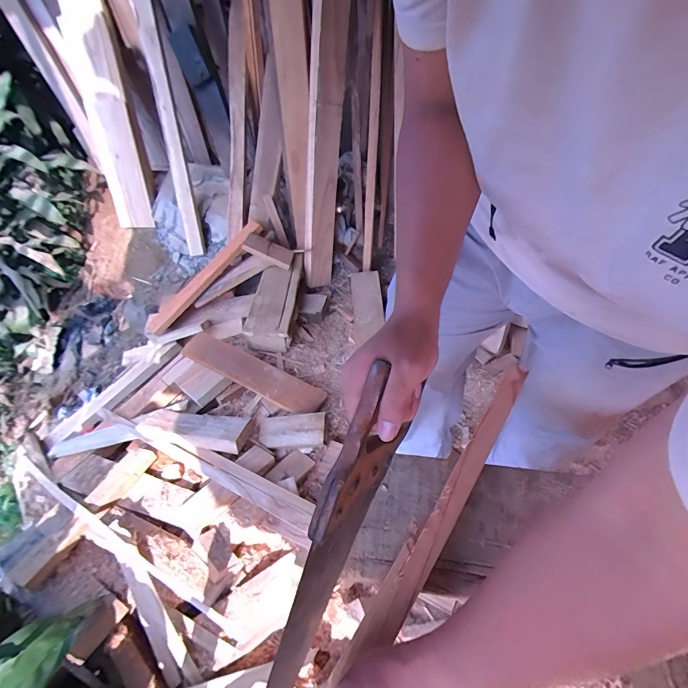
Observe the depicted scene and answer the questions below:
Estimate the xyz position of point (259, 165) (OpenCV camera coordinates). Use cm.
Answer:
(-38.1, -80.9, 165.0)

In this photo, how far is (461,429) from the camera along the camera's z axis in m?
1.173

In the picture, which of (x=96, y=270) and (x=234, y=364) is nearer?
(x=234, y=364)

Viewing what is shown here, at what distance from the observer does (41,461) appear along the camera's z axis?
132.3 cm

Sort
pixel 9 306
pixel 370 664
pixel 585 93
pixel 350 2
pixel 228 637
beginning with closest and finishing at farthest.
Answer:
pixel 585 93 → pixel 370 664 → pixel 228 637 → pixel 350 2 → pixel 9 306

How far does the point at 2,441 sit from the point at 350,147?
2057 mm

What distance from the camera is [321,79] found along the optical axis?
129.4 centimetres

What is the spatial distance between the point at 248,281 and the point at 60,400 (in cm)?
100.5

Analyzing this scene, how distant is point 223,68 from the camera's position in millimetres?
1595

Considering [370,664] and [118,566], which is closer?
[370,664]

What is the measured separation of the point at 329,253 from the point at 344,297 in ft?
0.670

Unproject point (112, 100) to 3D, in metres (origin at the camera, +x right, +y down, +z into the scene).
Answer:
(-1.111, -1.169, 1.753)

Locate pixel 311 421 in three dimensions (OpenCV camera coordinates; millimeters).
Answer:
(-101, 243, 1141)

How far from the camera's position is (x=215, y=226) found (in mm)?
1817

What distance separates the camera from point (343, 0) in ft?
3.940

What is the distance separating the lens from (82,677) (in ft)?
2.674

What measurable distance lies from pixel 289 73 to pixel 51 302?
2023 mm

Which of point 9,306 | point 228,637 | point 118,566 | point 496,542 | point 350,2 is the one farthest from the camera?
point 9,306

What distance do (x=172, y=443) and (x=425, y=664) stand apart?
3.461ft

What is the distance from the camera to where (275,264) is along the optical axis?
5.192 feet

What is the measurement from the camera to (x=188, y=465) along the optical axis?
46.22 inches

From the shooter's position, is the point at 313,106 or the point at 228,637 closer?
the point at 228,637

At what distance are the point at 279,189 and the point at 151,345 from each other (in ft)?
3.022
